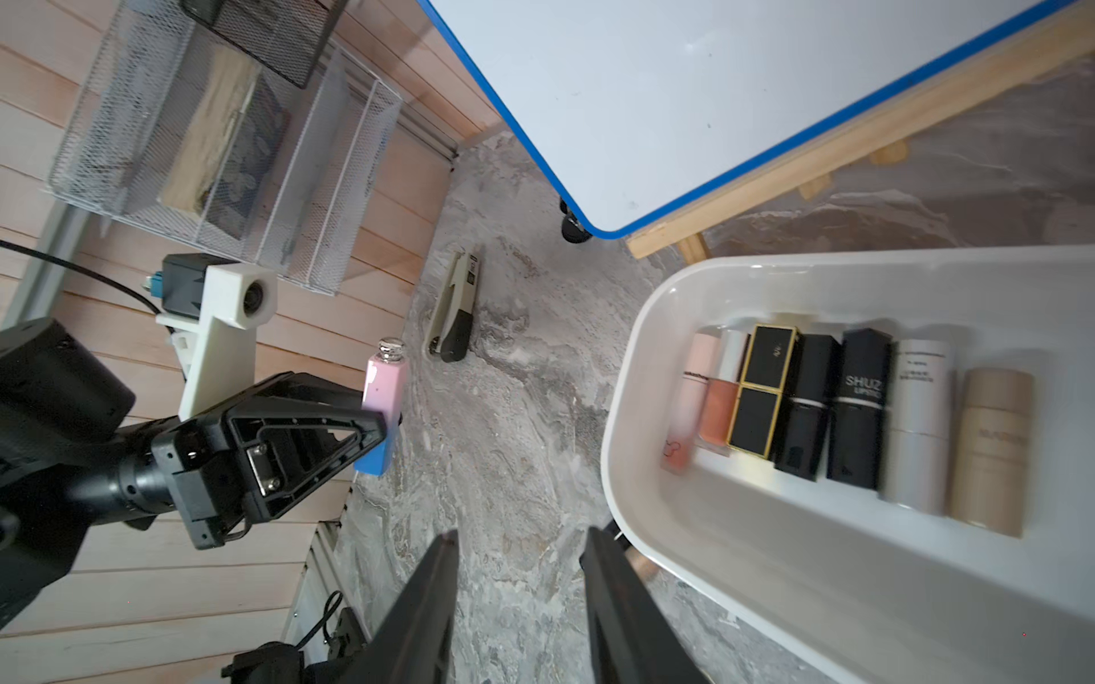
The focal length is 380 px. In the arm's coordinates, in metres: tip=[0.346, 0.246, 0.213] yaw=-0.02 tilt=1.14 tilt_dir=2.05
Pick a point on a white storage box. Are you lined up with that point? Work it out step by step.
White storage box: pixel (899, 594)
Going straight down, the gripper lands at: (789, 550)
Offset right in the image ≈ 0.041 m
Offset up in the image ≈ -0.017 m
Image right, in the arm's axes = (cos(yaw), sin(yaw)) = (cos(-0.02), sin(-0.02)) = (1.000, -0.020)
Image up, in the arm's axes = (-sin(yaw), cos(yaw)) = (0.020, 1.000)
Move = offset right × image right + offset up × image up = 0.041 × (1.000, -0.020) + (-0.017) × (0.020, 1.000) = (0.041, -0.018) m
New position = tip + move = (0.346, 0.246) + (0.041, -0.018) = (0.387, 0.228) m
Length of the move = √(0.041² + (-0.018)²) = 0.045 m
Lined up (within 0.02 m)? 0.045 ≥ 0.02, so no
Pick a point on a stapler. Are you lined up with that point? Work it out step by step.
Stapler: pixel (450, 324)
Going straight down, the gripper lands at: (789, 550)
Offset right in the image ≈ -0.325 m
Offset up in the image ≈ 0.245 m
Image right, in the arm's axes = (cos(yaw), sin(yaw)) = (cos(-0.02), sin(-0.02)) = (1.000, -0.020)
Image up, in the arm's axes = (-sin(yaw), cos(yaw)) = (0.020, 1.000)
Move = offset right × image right + offset up × image up = -0.325 × (1.000, -0.020) + 0.245 × (0.020, 1.000) = (-0.320, 0.252) m
New position = tip + move = (0.346, 0.246) + (-0.320, 0.252) = (0.026, 0.498) m
Length of the move = √((-0.320)² + 0.252²) = 0.407 m
Lined up (within 0.02 m)? 0.407 ≥ 0.02, so no
